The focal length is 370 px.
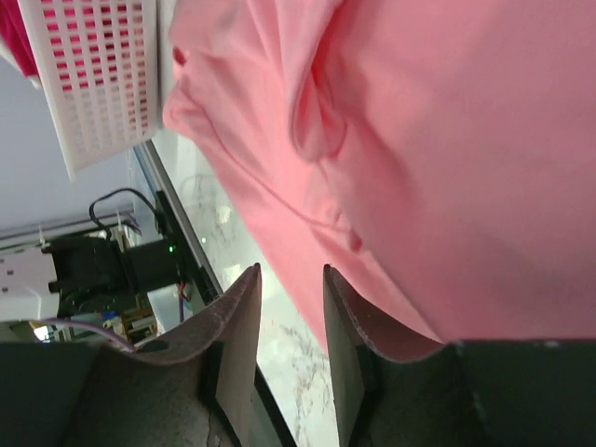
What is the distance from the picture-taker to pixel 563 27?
0.083 metres

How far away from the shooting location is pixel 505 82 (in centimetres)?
9.7

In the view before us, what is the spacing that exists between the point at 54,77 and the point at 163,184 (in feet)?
0.685

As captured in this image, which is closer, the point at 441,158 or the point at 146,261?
the point at 441,158

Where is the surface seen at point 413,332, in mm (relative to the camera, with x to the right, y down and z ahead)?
(27, 25, 83)

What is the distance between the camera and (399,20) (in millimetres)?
121

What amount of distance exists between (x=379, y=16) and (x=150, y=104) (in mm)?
331

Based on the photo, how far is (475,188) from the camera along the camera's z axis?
0.112 meters

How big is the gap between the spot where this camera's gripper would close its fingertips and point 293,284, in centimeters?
7.1

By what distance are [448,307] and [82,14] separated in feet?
1.112

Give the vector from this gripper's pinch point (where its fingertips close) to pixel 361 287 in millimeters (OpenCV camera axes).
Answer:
(33, 9, 25)

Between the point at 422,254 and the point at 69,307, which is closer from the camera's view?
the point at 422,254

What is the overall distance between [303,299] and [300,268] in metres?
0.020

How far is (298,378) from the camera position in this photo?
0.875ft

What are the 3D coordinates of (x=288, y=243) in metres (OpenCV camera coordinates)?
(-0.005, 0.011, 0.212)

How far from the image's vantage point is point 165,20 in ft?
1.074

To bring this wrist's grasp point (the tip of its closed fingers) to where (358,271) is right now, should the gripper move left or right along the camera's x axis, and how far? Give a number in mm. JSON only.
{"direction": "right", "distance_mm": 31}

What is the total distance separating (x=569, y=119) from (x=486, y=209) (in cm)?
3.3

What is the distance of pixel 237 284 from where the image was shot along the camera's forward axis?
0.404ft

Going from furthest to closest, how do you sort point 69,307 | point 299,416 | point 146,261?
point 146,261
point 69,307
point 299,416

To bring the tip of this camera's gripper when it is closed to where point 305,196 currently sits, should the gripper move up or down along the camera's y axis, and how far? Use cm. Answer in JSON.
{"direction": "up", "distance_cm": 3.5}

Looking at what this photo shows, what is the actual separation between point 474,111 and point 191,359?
0.330ft

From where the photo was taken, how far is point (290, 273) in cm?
21.8

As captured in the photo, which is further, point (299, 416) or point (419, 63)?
point (299, 416)

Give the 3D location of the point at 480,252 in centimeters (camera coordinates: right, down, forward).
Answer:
(5.9, 0.9, 11.7)

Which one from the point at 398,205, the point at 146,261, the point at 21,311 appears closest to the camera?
the point at 398,205

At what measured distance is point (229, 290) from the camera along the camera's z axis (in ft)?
0.374
